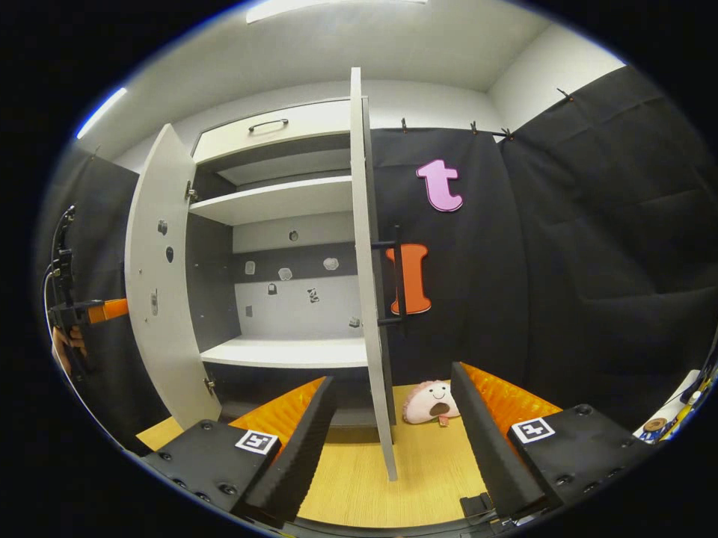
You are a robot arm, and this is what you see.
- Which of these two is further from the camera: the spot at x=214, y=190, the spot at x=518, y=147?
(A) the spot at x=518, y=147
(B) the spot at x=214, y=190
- A
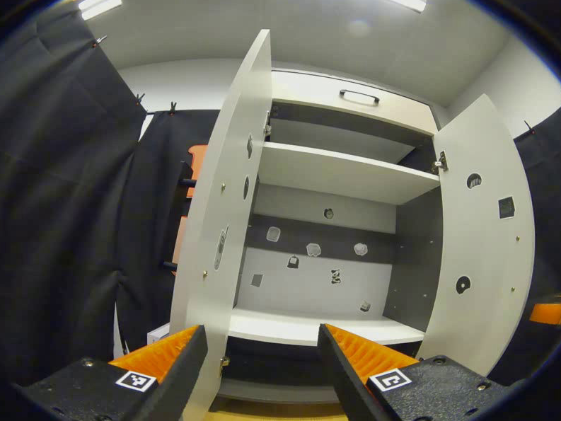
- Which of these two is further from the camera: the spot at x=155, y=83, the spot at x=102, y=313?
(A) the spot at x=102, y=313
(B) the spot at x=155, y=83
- B
